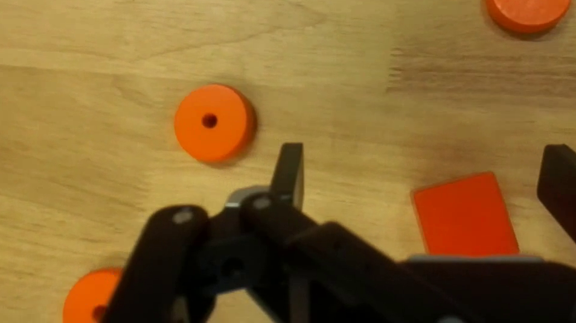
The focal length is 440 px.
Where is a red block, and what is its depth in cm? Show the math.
Position in the image: (460, 209)
Endpoints: (422, 233), (506, 211)
Span in pixels = sqrt((506 - 422)^2 + (233 - 211)^2) = 87 px
Real span ≈ 3.3 cm
Depth = focal length * real span / span in pixels = 440 * 3.3 / 87 = 16.7 cm
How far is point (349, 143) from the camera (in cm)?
20.7
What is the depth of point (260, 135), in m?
0.213
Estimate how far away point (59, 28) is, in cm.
23.2
